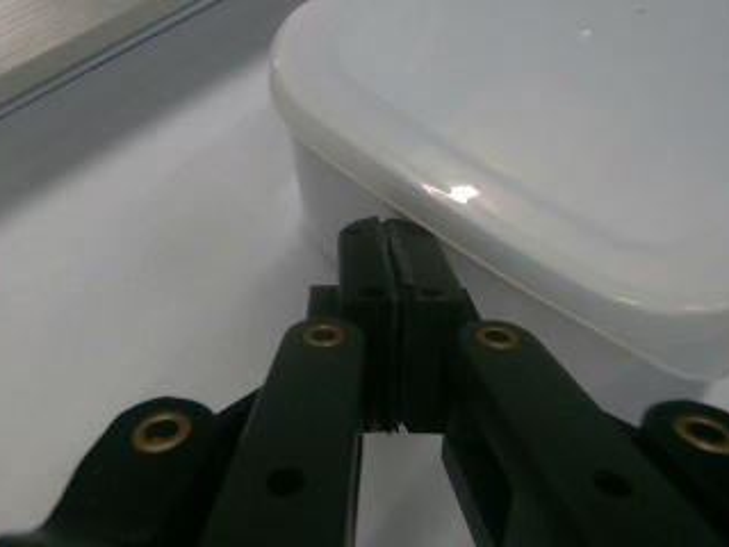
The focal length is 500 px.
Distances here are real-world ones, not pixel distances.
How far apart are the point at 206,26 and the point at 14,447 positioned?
7.05 inches

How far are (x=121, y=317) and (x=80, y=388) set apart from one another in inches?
0.88

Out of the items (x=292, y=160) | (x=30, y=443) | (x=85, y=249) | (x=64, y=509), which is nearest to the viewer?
(x=64, y=509)

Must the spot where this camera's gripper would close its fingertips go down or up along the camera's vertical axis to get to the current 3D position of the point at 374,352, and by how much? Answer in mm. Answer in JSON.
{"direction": "down", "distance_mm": 18}

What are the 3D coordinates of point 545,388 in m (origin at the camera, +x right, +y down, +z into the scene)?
(0.024, 0.016, 0.067)

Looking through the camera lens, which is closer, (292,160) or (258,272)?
(258,272)

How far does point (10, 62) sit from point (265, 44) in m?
0.096

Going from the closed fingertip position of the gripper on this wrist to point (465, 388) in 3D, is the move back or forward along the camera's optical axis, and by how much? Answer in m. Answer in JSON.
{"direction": "back", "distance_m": 0.034}

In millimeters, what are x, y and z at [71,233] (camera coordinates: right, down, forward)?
(-96, -13, 159)

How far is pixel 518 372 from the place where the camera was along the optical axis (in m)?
0.071

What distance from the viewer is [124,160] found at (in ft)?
0.573

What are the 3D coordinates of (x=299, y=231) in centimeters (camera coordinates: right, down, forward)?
(-2.1, -1.4, 16.1)

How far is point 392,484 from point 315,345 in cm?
6.4

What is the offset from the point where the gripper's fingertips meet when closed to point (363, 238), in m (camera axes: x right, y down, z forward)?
(-0.002, -0.004, 0.008)

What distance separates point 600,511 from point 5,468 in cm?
13.9

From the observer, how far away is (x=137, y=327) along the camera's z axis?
5.63 inches

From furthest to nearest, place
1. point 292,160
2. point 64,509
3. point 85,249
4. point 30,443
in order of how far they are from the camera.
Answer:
point 292,160
point 85,249
point 30,443
point 64,509

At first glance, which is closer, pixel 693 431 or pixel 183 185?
pixel 693 431

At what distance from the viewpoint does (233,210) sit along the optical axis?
165 millimetres

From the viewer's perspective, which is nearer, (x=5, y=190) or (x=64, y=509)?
(x=64, y=509)

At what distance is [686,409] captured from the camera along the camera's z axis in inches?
2.57

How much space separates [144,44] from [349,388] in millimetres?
202

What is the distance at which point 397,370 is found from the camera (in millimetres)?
88

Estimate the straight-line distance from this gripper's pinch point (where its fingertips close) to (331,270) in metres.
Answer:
0.048

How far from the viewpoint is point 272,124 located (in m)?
0.185

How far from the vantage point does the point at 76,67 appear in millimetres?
191

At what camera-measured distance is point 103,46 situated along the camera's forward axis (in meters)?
0.194
